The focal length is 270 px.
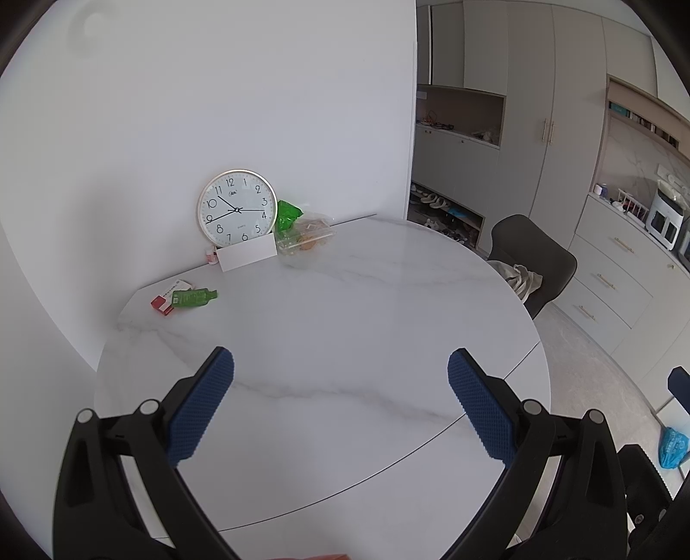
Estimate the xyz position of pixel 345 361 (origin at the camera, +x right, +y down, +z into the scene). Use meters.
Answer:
(0.009, 0.173, 0.546)

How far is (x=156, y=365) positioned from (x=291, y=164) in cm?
71.3

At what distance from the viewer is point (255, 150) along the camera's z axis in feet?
2.326

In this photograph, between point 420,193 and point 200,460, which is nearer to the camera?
point 200,460

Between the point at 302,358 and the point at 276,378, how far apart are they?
7.4 cm

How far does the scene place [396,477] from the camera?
0.352 m

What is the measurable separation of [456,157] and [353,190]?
5.466ft

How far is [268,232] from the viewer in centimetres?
82.0

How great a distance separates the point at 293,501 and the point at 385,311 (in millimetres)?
481

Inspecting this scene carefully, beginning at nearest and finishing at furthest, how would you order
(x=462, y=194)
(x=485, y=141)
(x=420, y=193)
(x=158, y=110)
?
(x=158, y=110), (x=485, y=141), (x=462, y=194), (x=420, y=193)

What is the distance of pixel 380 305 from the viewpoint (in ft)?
2.210

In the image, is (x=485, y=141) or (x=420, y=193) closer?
(x=485, y=141)

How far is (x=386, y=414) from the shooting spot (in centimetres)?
44.9

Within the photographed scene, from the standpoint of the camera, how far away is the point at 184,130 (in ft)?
1.838

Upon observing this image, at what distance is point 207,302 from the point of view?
2.245 feet

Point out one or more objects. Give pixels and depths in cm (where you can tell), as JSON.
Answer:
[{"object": "round white marble table", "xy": [345, 345], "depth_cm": 58.0}, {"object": "blue bag", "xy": [673, 448]}, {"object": "green wrapper", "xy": [194, 297], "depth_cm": 67.7}, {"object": "dark chair", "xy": [533, 259], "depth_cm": 85.7}, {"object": "round wall clock", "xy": [237, 209], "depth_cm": 75.7}, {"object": "white card", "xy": [248, 256], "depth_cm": 80.4}]

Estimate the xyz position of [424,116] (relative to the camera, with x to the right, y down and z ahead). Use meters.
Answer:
(0.881, -1.716, 2.297)

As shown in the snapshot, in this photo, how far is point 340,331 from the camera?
612 mm
